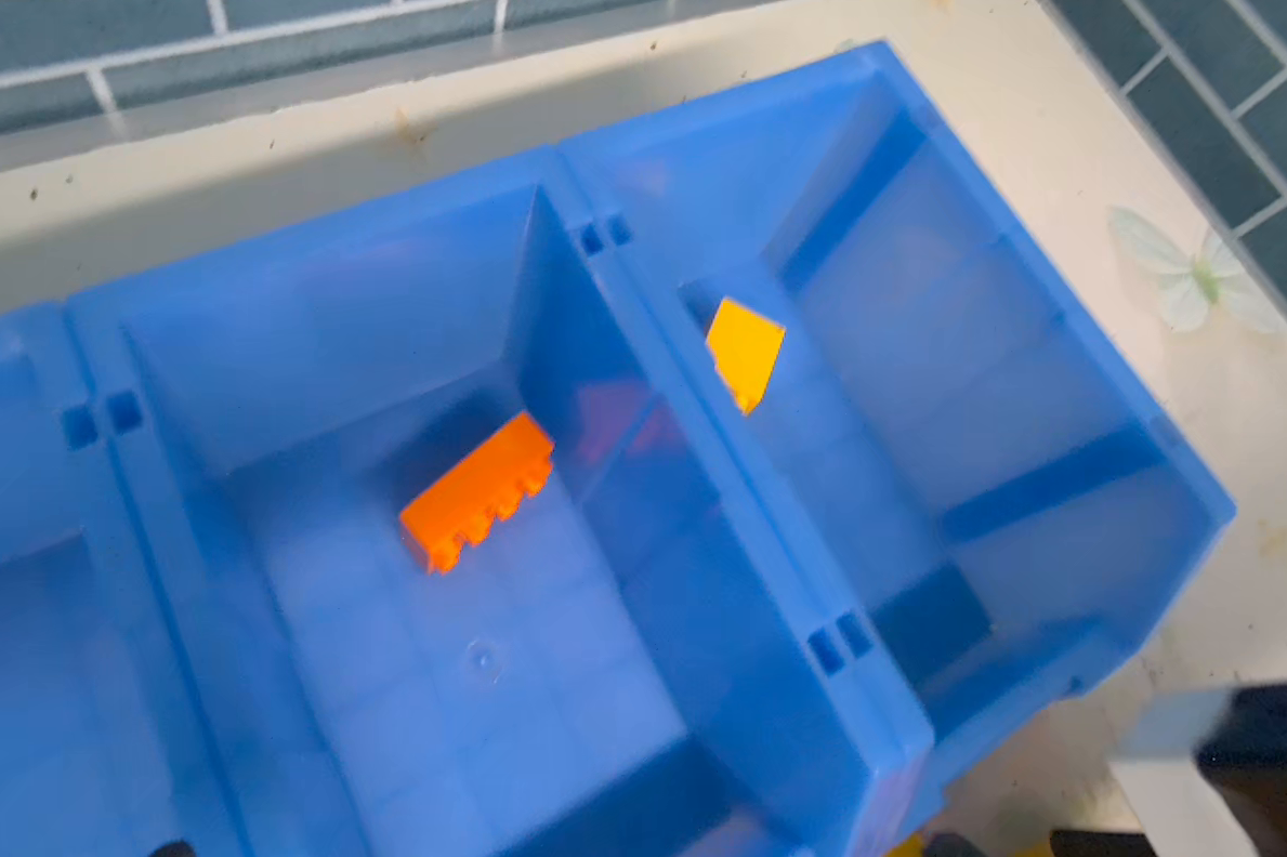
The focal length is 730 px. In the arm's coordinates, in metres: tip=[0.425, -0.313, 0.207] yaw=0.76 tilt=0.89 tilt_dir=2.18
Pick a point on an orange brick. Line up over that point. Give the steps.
Orange brick: pixel (475, 488)
Where the gripper would land: (462, 799)
Offset right in the picture ~ -0.003 m
Offset up in the picture ~ 0.102 m
Picture right, in the arm's axes = (cos(yaw), sin(yaw)) = (cos(0.76), sin(0.76)) = (0.725, 0.689)
Picture up, in the arm's axes = (-sin(yaw), cos(yaw)) = (-0.689, 0.725)
Move = offset right * picture right + offset up * picture up = -0.003 * (0.725, 0.689) + 0.102 * (-0.689, 0.725) = (-0.072, 0.072) m
Target = tip + move = (0.425, -0.313) + (-0.072, 0.072) = (0.353, -0.241) m
Distance to move = sqrt((-0.072)**2 + 0.072**2) = 0.102 m
Lined up to begin with (within 0.02 m)? 0.102 >= 0.02, so no
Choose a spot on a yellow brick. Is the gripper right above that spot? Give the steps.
Yellow brick: pixel (744, 354)
Where the gripper would land: (462, 799)
Offset right in the picture ~ 0.116 m
Offset up in the picture ~ 0.170 m
Picture right, in the arm's axes = (cos(yaw), sin(yaw)) = (cos(0.76), sin(0.76)) = (0.725, 0.689)
Picture up, in the arm's axes = (-sin(yaw), cos(yaw)) = (-0.689, 0.725)
Move = offset right * picture right + offset up * picture up = 0.116 * (0.725, 0.689) + 0.170 * (-0.689, 0.725) = (-0.033, 0.203) m
Target = tip + move = (0.425, -0.313) + (-0.033, 0.203) = (0.392, -0.110) m
Distance to move = sqrt((-0.033)**2 + 0.203**2) = 0.206 m
Lined up (within 0.02 m)? 0.206 >= 0.02, so no
